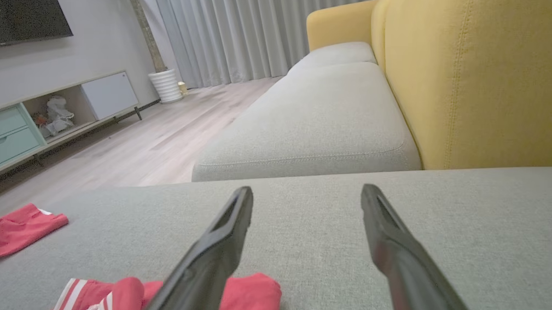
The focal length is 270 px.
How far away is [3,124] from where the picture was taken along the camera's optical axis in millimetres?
1874

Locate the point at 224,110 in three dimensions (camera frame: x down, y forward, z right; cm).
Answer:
(-41.8, 265.3, -48.3)

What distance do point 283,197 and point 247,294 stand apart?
0.631 ft

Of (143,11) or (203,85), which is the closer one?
(143,11)

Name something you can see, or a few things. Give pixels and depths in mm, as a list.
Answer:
- garment [249,304]: 206 mm

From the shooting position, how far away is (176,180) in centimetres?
144.2

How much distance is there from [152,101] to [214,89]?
2.605ft

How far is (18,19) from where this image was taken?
7.411 ft

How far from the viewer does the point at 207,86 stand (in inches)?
166.99

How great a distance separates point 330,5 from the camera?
3.375 meters

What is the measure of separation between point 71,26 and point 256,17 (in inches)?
78.35

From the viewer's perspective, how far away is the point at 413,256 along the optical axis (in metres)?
0.068

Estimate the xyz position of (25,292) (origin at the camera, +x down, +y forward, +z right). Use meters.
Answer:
(0.165, 0.329, -0.301)

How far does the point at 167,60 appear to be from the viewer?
154.19 inches

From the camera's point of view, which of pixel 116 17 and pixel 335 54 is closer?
pixel 335 54

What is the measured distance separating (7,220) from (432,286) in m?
0.617

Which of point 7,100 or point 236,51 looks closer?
point 7,100

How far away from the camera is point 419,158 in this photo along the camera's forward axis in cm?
57.5
